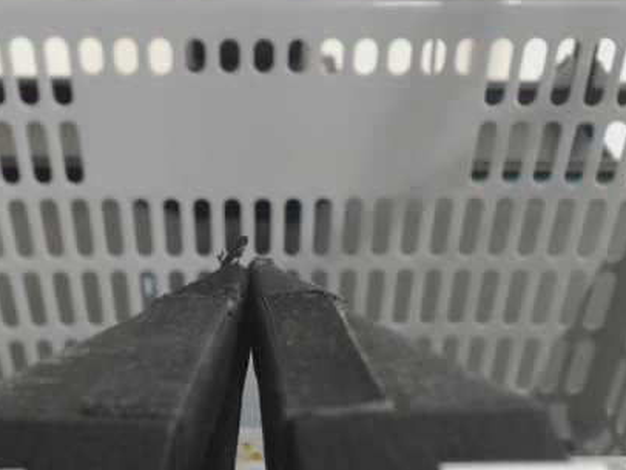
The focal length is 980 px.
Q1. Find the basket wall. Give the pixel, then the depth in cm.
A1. (302, 133), 49.4 centimetres

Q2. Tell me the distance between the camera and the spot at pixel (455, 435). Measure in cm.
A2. Depth: 8.3 centimetres.

